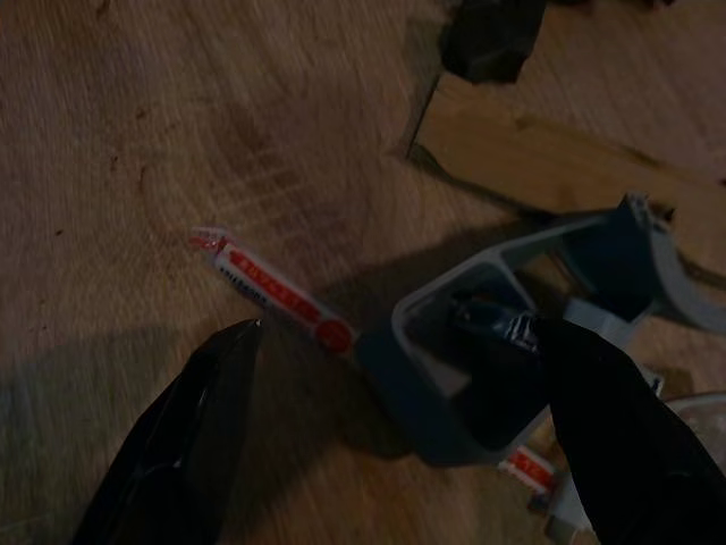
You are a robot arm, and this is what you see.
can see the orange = No
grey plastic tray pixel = [411, 390]
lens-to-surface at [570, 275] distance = 16.5 cm
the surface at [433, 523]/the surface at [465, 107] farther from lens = The surface at [465, 107]
